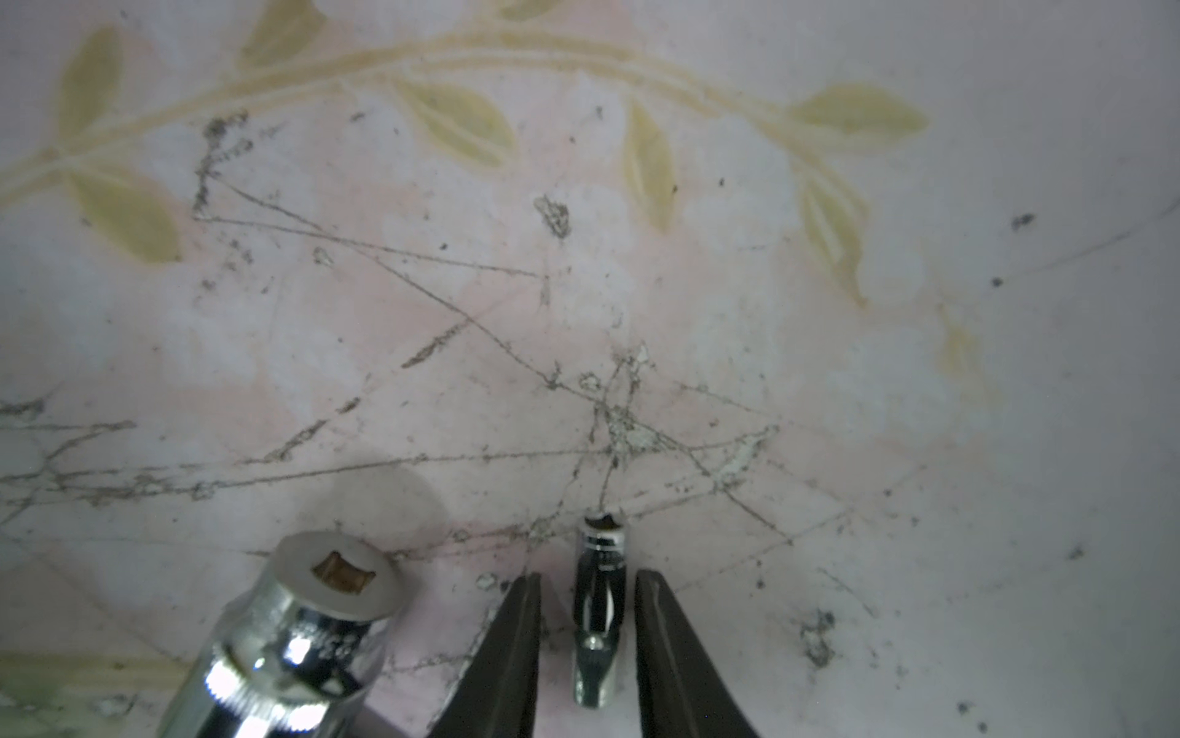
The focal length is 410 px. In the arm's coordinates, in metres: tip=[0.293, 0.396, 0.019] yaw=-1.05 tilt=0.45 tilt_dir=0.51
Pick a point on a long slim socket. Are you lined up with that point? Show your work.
Long slim socket: pixel (600, 582)
Spot straight below the gripper: (586, 596)
Gap right in the image ≈ 0.003 m
Gap up in the image ≈ 0.005 m
Image right, in the arm's axes = (cos(yaw), sin(yaw)) = (cos(-1.05), sin(-1.05)) = (0.498, -0.867)
Image up, in the arm's axes = (-sin(yaw), cos(yaw)) = (0.867, 0.498)
Move = gap right * image right + gap up * image up = 0.003 * (0.498, -0.867) + 0.005 * (0.867, 0.498) = (0.006, 0.000) m
New position = tip + move = (0.293, 0.396) + (0.006, 0.000) = (0.299, 0.396) m
Length of the move = sqrt(0.006^2 + 0.000^2) = 0.006 m
Lined up (within 0.02 m)? 0.006 < 0.02, so yes
